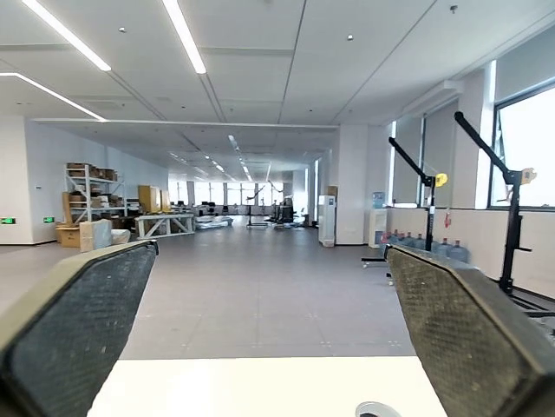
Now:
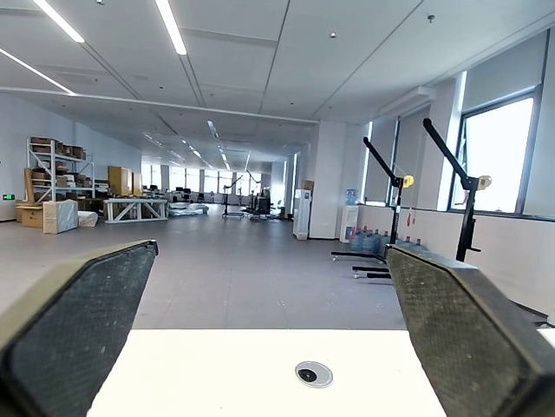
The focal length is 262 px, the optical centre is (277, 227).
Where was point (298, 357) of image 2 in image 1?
[353, 391]
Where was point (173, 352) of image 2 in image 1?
[209, 386]
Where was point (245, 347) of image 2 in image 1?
[289, 379]
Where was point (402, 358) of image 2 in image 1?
hidden
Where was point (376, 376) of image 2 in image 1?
out of view
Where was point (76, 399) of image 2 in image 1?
on the gripper
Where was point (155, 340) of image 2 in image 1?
[188, 371]
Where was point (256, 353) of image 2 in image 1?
[302, 386]
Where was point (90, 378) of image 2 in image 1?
on the gripper
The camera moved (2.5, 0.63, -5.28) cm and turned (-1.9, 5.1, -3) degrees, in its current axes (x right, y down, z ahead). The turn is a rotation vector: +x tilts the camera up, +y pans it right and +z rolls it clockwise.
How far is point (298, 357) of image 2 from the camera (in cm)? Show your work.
Match in image 1: (353, 391)
Lens distortion: small
With the camera's turn undone = (353, 391) rotated by (1.9, -5.1, 3) degrees = (319, 379)
Disparity in y = 379 - 357 = 22 px
Pixels from centre = 379 - 227 = 152 px
Depth = (focal length * move down - pixels from centre * move ahead) / disparity = (262 * 0.63 - 152 * (-5.28)) / 22 = (165.06 - (-802.56)) / 22 = 967.62 / 22 = 44.0 cm
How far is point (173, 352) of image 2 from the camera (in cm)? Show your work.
Match in image 1: (209, 386)
Lens distortion: small
With the camera's turn undone = (209, 386) rotated by (1.9, -5.1, 3) degrees = (177, 374)
Disparity in y = 374 - 352 = 22 px
Pixels from centre = 374 - 227 = 147 px
Depth = (focal length * move down - pixels from centre * move ahead) / disparity = (262 * 0.63 - 147 * (-5.28)) / 22 = (165.06 - (-776.16)) / 22 = 941.22 / 22 = 42.8 cm
